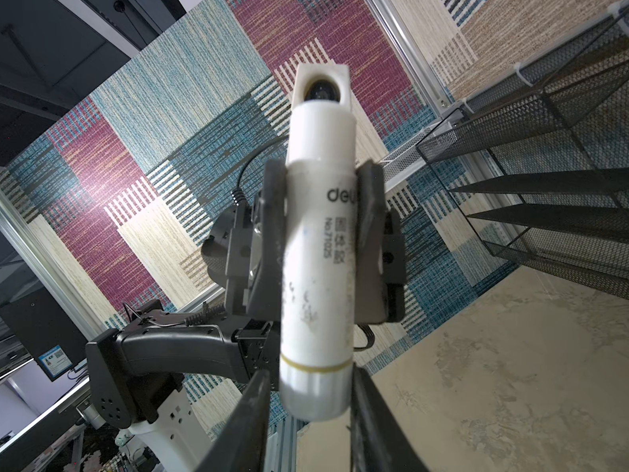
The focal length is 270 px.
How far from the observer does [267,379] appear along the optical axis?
3.42 inches

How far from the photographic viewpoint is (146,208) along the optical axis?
67.2 cm

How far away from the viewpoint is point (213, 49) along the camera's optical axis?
63.5cm

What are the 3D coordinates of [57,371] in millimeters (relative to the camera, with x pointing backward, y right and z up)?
(-745, -725, -356)

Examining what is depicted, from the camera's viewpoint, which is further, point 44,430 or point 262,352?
point 44,430

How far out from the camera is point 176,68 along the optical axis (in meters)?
0.637

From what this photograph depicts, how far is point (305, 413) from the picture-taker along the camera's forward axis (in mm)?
81

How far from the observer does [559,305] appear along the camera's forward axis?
0.508 meters

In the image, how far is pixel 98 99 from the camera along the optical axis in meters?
0.637

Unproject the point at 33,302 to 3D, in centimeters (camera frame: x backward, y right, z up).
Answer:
(-71.9, -77.0, -17.1)

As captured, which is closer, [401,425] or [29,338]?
[401,425]

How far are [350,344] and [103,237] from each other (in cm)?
80.9

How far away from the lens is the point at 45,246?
26.49 inches

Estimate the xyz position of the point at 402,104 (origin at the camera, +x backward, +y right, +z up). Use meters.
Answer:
(-0.671, 0.219, 0.310)

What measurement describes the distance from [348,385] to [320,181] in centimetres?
6.1

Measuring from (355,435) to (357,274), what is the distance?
4.7cm

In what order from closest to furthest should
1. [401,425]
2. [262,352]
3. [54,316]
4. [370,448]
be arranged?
[370,448] < [262,352] < [401,425] < [54,316]

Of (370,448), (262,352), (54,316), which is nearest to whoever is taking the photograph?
(370,448)

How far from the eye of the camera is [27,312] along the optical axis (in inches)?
28.16

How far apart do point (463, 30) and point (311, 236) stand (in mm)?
614

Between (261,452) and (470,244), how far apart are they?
2.519 ft

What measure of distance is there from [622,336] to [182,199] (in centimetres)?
86.4
